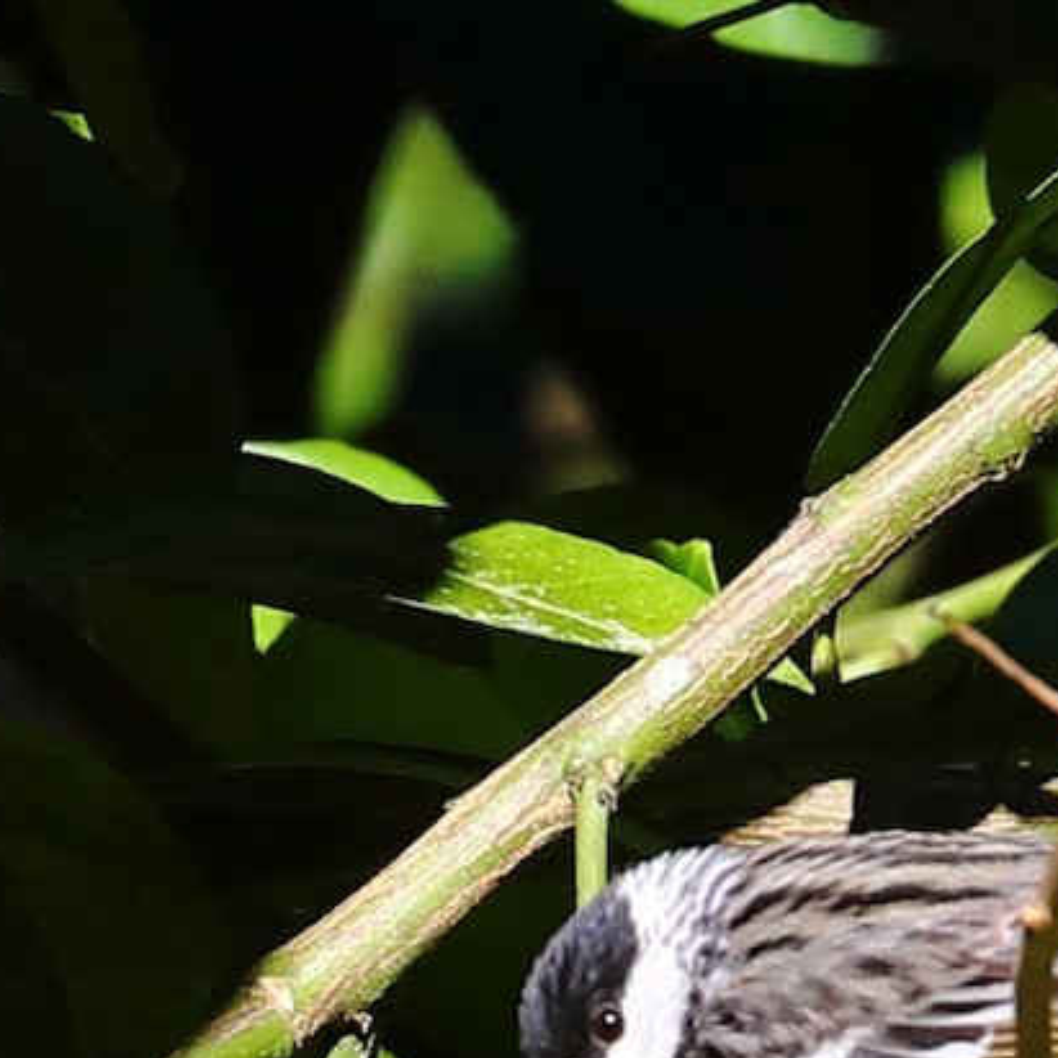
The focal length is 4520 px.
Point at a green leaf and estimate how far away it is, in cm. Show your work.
Pixel: (377, 559)
Opposite edges: (11, 541), (698, 603)
Span in the image = √((698 − 11)² + (603 − 541)²) = 690 px
Actual span ≈ 8.1 cm
Depth = focal length × actual span ÷ span in the image = 4520 × 8.1 ÷ 690 = 53.1 cm
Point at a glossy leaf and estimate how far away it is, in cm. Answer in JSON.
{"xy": [32, 971], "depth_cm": 50.2}
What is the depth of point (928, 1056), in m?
0.607
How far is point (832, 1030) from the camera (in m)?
0.619
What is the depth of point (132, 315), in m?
0.576
